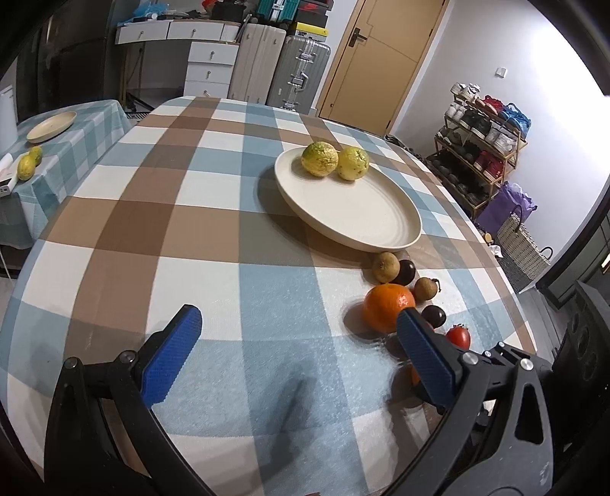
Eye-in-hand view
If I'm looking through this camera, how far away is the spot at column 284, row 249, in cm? 23.3 cm
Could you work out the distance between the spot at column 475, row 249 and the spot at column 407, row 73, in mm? 2677 mm
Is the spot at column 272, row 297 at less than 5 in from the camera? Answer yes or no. no
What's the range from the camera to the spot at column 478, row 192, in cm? 144.5 cm
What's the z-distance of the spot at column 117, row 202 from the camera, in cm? 20.0 cm
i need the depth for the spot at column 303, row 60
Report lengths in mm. 1452 mm
